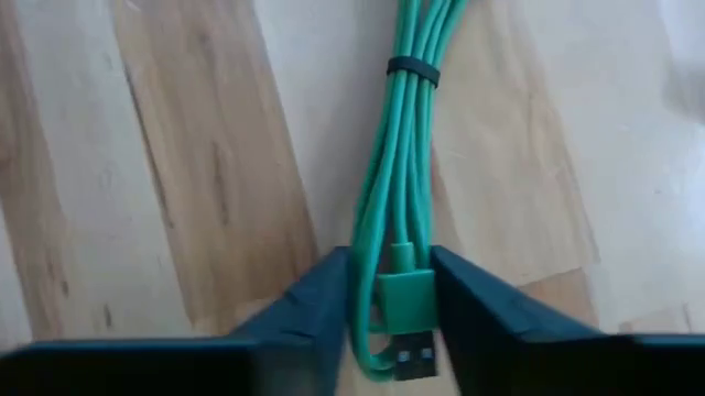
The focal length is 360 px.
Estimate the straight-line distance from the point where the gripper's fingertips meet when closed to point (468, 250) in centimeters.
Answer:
2.5

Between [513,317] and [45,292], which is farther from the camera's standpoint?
[45,292]

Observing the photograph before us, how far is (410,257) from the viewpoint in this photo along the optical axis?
0.097m

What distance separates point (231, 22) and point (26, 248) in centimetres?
9.4

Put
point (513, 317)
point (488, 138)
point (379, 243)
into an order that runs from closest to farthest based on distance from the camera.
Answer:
point (513, 317) < point (379, 243) < point (488, 138)

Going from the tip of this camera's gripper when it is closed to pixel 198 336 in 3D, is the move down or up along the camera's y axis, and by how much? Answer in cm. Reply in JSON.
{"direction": "down", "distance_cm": 2.3}

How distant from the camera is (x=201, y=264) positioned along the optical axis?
0.110 metres

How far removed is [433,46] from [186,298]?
10.8 cm

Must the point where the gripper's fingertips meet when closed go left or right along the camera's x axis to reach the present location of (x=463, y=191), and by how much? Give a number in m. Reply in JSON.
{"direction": "right", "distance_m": 0.023}

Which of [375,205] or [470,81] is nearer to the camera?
[375,205]

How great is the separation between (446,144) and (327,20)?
56 mm

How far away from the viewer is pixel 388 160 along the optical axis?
9.9 centimetres

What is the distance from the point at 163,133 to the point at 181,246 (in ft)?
0.118

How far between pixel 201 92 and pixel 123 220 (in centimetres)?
4.6

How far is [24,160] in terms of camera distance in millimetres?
108

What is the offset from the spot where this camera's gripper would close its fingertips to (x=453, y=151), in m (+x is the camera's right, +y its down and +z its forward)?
(0.020, -0.034, 0.007)

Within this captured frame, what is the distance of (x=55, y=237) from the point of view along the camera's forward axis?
10.8 cm

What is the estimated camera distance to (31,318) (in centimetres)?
10.6

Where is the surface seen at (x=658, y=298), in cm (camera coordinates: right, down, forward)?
(9.9, 3.3, 11.8)

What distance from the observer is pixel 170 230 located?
0.110 meters

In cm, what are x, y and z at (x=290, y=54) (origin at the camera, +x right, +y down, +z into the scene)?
(-2.3, -4.7, 11.5)

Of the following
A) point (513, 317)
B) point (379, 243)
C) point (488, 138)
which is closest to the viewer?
point (513, 317)

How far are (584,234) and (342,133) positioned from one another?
87 mm

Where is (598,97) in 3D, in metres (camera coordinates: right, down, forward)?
(0.081, -0.035, 0.121)

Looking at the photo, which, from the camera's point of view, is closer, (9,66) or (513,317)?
(513,317)

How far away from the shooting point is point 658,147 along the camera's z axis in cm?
12.1

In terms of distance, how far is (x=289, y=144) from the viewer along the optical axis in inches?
4.47
